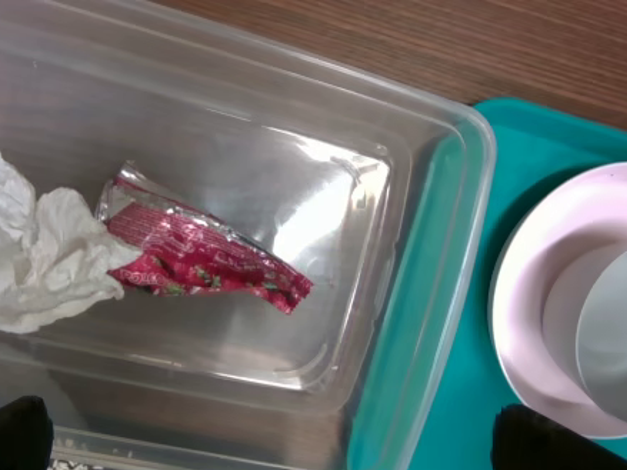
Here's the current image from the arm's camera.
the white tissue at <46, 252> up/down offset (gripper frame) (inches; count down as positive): 1.2
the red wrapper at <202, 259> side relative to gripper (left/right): left
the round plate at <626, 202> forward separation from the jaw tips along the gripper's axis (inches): 9.0
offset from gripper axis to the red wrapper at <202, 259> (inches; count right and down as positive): [-1.6, 1.7]
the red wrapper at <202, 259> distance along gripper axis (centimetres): 16.2
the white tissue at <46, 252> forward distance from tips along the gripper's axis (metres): 0.145
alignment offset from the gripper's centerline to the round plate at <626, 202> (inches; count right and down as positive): [9.5, 1.2]
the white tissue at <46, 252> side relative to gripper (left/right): left
